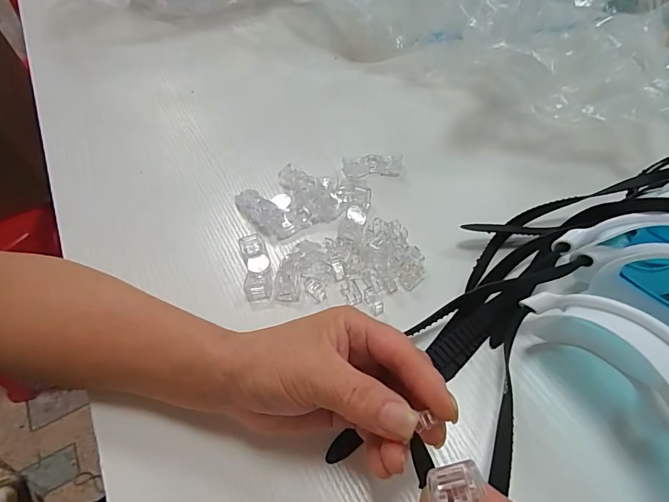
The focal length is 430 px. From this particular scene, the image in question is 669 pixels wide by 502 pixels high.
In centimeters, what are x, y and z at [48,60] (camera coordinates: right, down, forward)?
(-34.8, -23.4, 54.8)

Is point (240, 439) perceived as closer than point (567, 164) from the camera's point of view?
Yes

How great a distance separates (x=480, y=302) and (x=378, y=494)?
0.420 ft

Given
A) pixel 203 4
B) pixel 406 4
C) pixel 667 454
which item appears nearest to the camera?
pixel 667 454

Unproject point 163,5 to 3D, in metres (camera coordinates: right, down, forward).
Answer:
(-0.230, -0.334, 0.599)

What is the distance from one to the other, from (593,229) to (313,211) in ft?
0.661

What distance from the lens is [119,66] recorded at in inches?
20.97

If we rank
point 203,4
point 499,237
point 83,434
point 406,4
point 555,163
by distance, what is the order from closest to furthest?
point 499,237 → point 555,163 → point 406,4 → point 203,4 → point 83,434

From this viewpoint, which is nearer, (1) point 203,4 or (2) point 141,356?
(2) point 141,356

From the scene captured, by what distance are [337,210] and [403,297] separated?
0.094m

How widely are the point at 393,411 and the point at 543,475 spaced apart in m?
0.116

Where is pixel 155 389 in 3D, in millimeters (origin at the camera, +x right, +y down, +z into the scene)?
(-98, 77, 243)

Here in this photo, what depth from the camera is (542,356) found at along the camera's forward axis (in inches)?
10.39

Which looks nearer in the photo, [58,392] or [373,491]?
[373,491]

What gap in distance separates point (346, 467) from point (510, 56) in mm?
322

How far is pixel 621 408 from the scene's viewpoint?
0.238m

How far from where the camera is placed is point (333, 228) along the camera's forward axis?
0.343 metres

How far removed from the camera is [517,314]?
0.265 metres

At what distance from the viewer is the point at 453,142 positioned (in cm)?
40.0

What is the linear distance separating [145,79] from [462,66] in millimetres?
365

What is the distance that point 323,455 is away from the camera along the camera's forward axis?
24.2 cm

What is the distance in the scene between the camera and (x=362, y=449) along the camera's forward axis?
0.240 m

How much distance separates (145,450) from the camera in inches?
9.87
